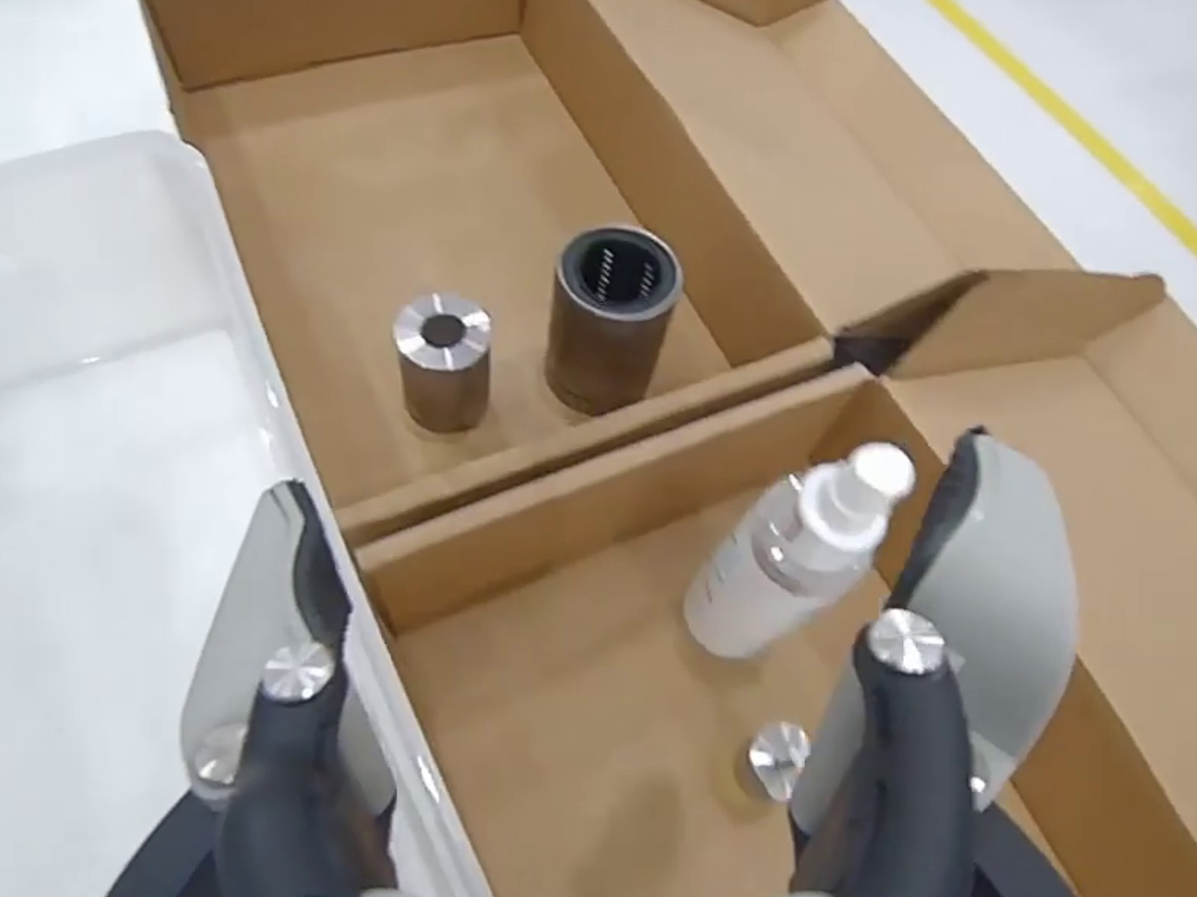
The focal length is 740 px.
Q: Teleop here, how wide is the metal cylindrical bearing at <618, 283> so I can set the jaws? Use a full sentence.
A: Width-wise, the metal cylindrical bearing at <618, 283> comes in at 0.047 meters.
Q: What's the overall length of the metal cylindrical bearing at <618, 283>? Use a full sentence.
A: The real-world length of the metal cylindrical bearing at <618, 283> comes to approximately 0.084 meters.
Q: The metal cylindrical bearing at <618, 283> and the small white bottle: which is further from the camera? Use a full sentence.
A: Ranking the metal cylindrical bearing at <618, 283> and the small white bottle by depth, the farther comes out as the metal cylindrical bearing.
